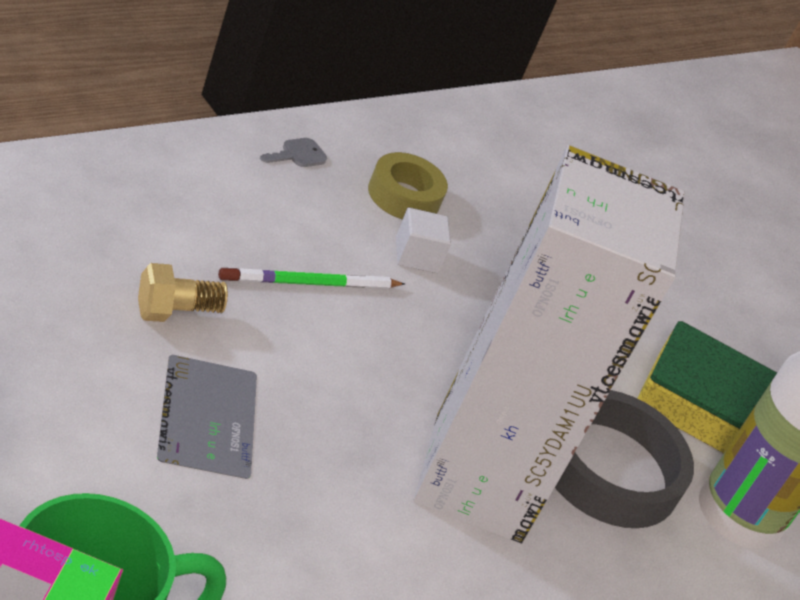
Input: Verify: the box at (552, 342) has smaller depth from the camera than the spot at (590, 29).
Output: Yes.
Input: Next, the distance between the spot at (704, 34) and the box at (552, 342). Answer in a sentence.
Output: The actual distance between the spot at (704, 34) and the box at (552, 342) is close to 287.9 cm.
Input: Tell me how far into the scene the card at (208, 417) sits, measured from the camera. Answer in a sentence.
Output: The camera's distance to the card at (208, 417) comes out to 93.5 cm.
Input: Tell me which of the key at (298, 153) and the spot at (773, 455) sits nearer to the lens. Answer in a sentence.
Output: From the camera's viewpoint, the closer of the key at (298, 153) and the spot at (773, 455) is the spot at (773, 455).
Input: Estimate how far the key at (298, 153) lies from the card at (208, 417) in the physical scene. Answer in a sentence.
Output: The distance separating the card at (208, 417) and the key at (298, 153) is roughly 27.6 cm.
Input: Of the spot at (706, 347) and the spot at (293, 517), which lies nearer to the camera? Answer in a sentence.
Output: Between the spot at (706, 347) and the spot at (293, 517), the one closer to the camera is the spot at (293, 517).
